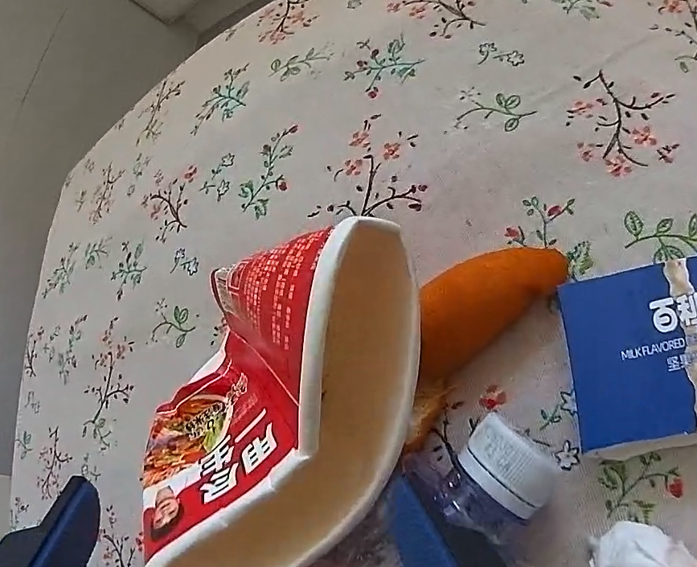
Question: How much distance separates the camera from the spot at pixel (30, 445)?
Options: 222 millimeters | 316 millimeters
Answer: 316 millimeters

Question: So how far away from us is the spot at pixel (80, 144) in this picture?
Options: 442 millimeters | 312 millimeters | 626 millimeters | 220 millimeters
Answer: 626 millimeters

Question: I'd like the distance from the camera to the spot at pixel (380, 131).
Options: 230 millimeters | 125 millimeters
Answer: 230 millimeters

